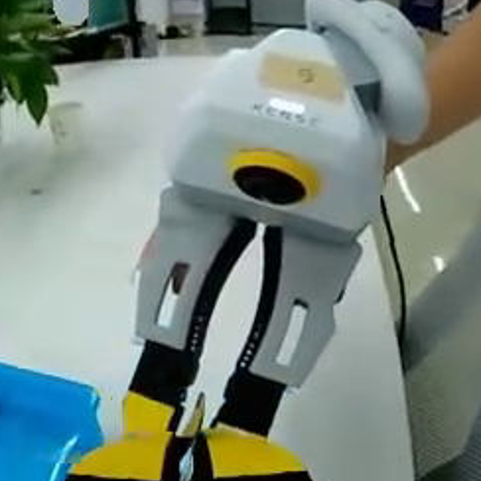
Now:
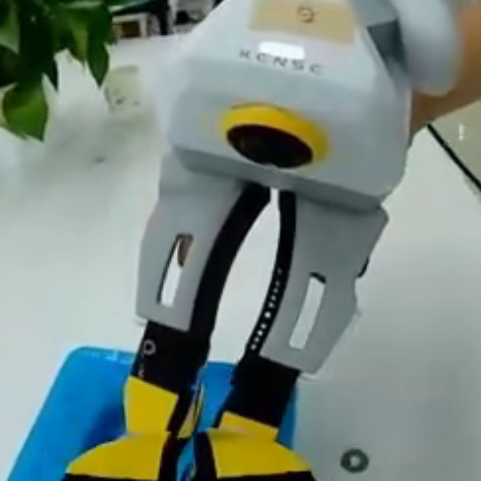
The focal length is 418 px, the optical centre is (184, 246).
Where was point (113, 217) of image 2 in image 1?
[32, 247]
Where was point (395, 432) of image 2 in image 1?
hidden
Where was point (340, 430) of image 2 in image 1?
hidden
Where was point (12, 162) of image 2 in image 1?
out of view
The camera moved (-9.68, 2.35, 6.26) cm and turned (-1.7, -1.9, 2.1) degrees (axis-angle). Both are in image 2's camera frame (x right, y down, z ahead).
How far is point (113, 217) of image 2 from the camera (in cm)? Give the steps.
In image 1: (32, 247)
Lens distortion: too large to triangulate
Estimated depth ~ 43.6 cm
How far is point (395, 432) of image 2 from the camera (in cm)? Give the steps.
In image 1: hidden, so can't triangulate
Estimated depth ~ 21.0 cm
